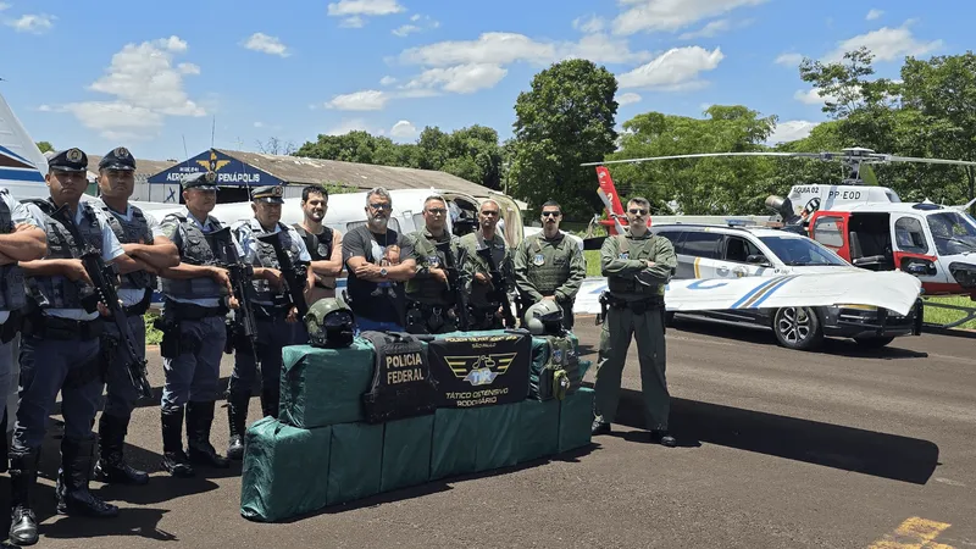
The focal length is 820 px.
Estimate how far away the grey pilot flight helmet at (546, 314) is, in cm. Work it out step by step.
Opposite edges: (523, 316), (563, 316)
True size ≈ 31.9 cm
Size in pixels = 563 - 523 = 40 px
Depth = focal length × true size / size in pixels = 820 × 31.9 / 40 = 654.0 cm
